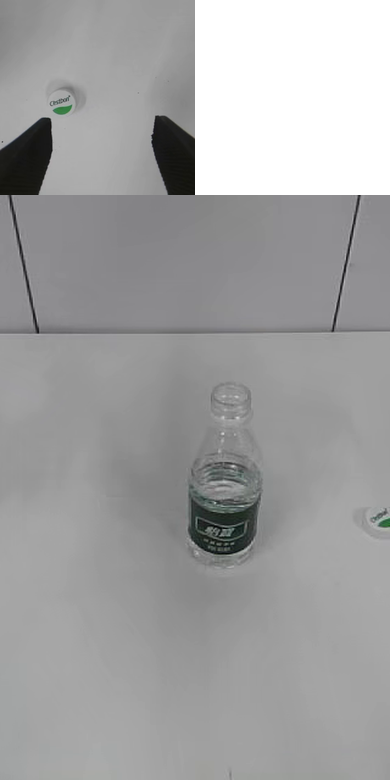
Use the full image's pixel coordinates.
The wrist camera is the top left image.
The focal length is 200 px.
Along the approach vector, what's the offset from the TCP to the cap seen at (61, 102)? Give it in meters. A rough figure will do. roughly 0.10 meters
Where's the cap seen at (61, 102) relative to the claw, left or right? left
